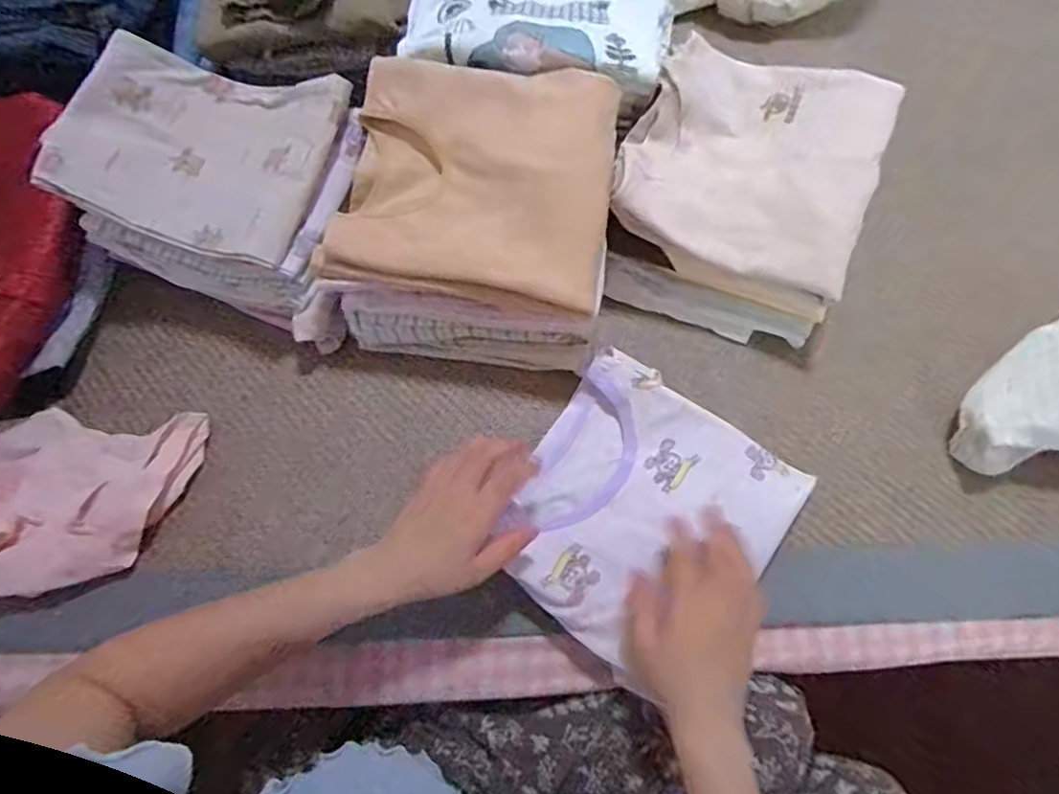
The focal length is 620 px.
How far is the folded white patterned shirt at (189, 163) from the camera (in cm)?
56.4
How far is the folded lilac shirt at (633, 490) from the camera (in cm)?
51.2
